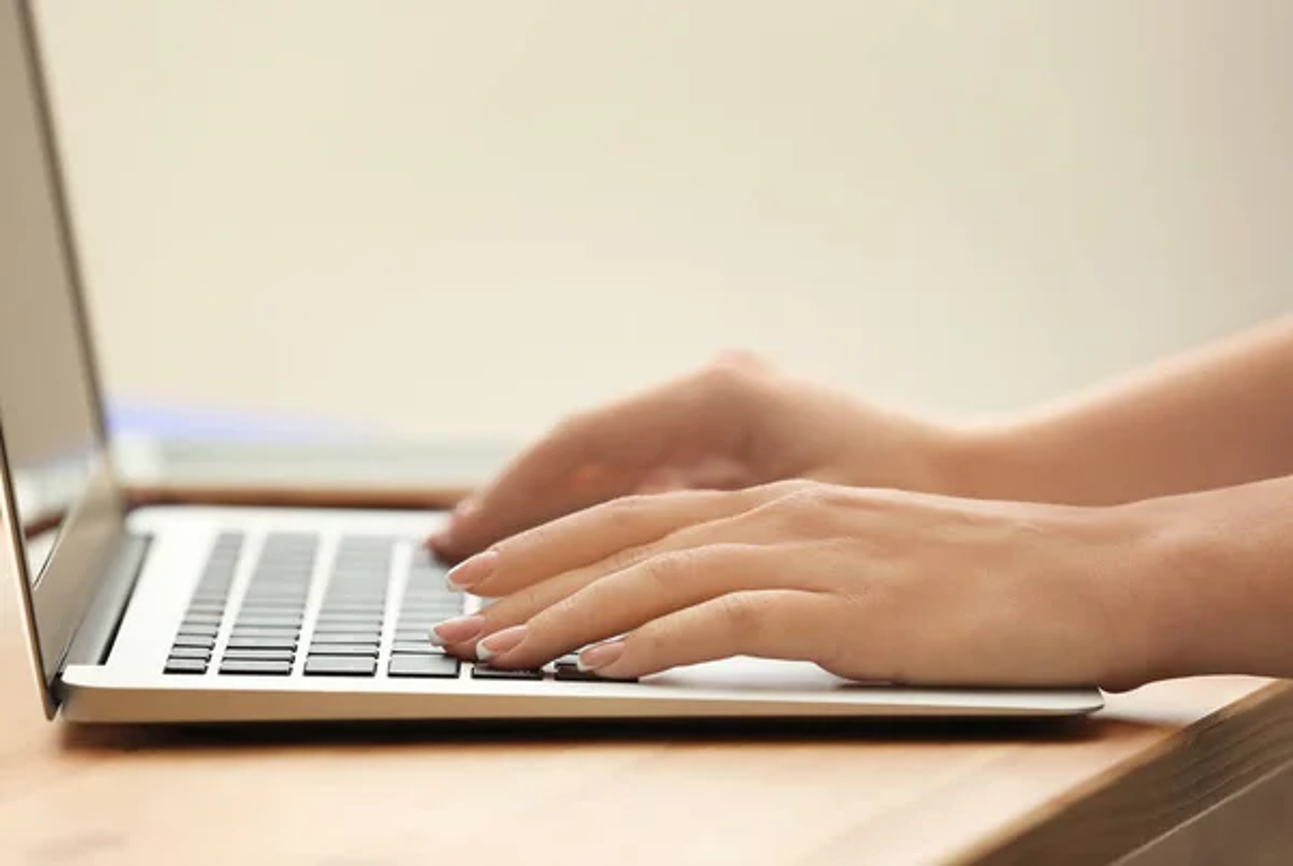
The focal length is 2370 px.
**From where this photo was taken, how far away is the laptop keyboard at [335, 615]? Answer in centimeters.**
Approximately 52.8 cm.

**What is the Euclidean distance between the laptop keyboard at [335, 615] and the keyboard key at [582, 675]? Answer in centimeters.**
Approximately 6.6 cm.

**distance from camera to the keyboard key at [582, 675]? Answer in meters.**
Approximately 0.495 m.

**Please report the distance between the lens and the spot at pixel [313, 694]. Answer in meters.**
Approximately 0.481 m.

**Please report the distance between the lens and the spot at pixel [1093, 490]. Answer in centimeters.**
Approximately 60.0 cm.

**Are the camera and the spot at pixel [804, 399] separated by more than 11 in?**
Yes.

